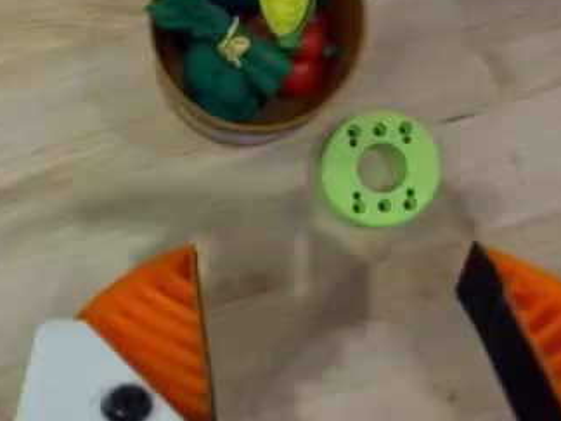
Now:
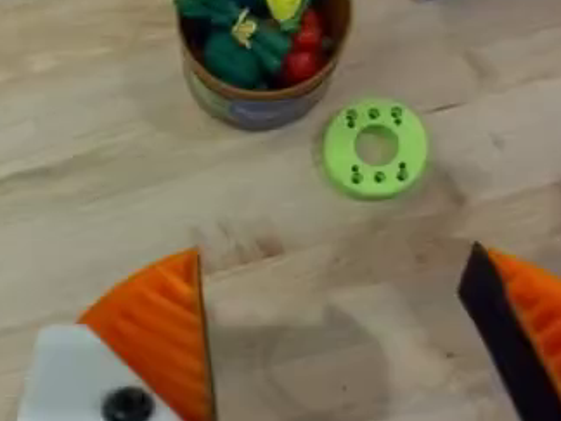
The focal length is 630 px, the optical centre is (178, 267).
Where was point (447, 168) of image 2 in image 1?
[458, 190]
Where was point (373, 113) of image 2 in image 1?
[378, 129]
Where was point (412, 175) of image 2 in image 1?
[421, 203]
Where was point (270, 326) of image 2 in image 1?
[259, 372]
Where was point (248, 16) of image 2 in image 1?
[238, 29]
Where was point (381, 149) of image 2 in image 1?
[387, 173]
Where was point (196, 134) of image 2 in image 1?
[174, 148]
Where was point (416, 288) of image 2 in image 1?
[418, 328]
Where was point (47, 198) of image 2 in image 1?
[2, 226]
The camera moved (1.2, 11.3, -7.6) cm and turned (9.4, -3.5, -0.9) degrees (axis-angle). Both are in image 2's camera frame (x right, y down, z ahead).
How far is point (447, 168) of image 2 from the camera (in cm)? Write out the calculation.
Same point in image 1: (458, 190)
Lens distortion: small
Corrected for the turn = (458, 190) rotated by (-9.4, 3.5, 0.9) degrees = (504, 298)
Parallax in y = 298 - 168 = 130 px
Pixels from centre = 298 - 267 = 31 px
Depth = (focal length * move down - pixels from centre * move ahead) / parallax = (630 * 11.3 - 31 * (-7.6)) / 130 = (7119 - (-235.6)) / 130 = 7354.6 / 130 = 56.6 cm
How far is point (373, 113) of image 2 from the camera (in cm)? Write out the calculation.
Same point in image 1: (378, 129)
Lens distortion: small
Corrected for the turn = (378, 129) rotated by (-9.4, 3.5, 0.9) degrees = (418, 236)
Parallax in y = 236 - 113 = 123 px
Pixels from centre = 236 - 267 = -31 px
Depth = (focal length * move down - pixels from centre * move ahead) / parallax = (630 * 11.3 - (-31) * (-7.6)) / 123 = (7119 - 235.6) / 123 = 6883.4 / 123 = 56.0 cm
